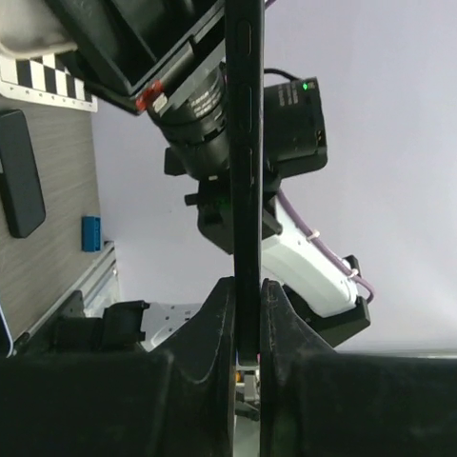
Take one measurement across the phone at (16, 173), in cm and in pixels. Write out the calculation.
Actual size ≈ 15.1 cm
Opposite edges: (1, 112), (31, 233)
Size in the image = √((31 - 1)² + (233 - 112)²) = 125 px
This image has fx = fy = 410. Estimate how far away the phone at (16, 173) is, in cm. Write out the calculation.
Depth = focal length × actual size / size in the image = 410 × 15.1 / 125 = 49.5 cm
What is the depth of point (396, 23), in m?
0.772
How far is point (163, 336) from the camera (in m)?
0.591
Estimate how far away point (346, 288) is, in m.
0.476
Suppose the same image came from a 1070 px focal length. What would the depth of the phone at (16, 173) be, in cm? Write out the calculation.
Depth = focal length × actual size / size in the image = 1070 × 15.1 / 125 = 129.3 cm
